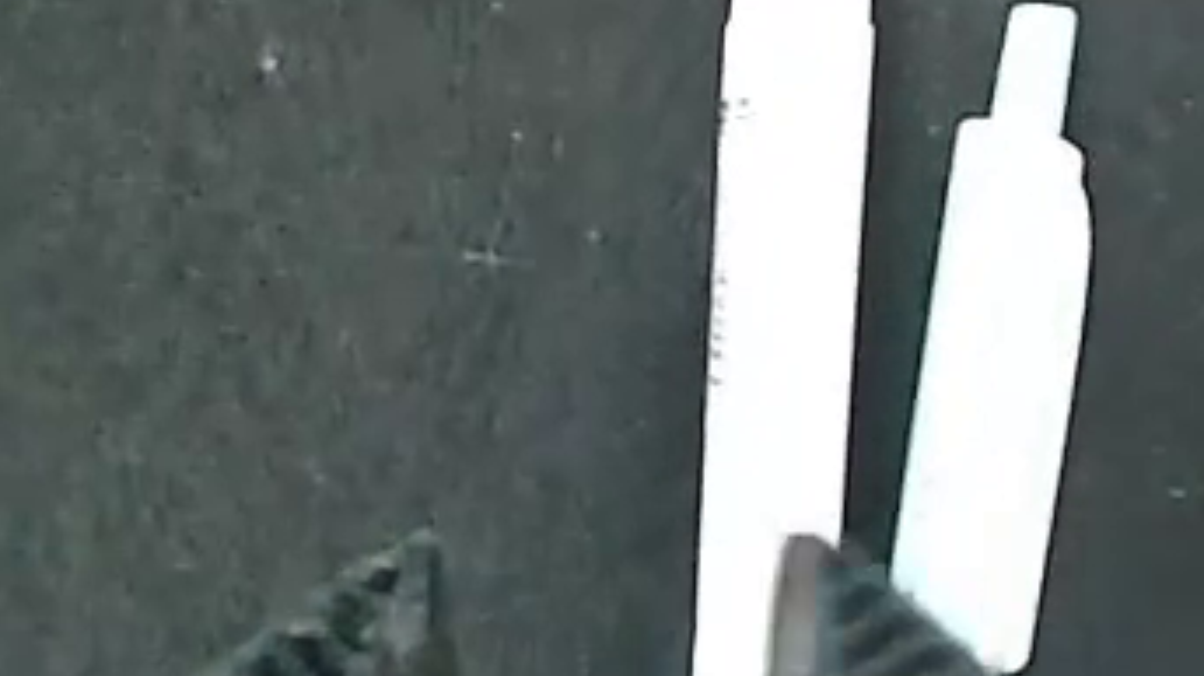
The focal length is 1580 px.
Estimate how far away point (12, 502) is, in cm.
15.0
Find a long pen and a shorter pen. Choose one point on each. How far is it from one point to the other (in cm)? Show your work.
Long pen: pixel (764, 404), depth ~ 14.0 cm
Shorter pen: pixel (1002, 348), depth ~ 14.1 cm
Offset across the image ~ 2.2 cm
Depth offset = 14.1 - 14.0 = 0.1 cm
Distance = sqrt(offset across the image**2 + depth offset**2) = sqrt(2.2**2 + 0.1**2) = 2.2 cm
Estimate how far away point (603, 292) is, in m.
0.146
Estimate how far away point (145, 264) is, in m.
0.147
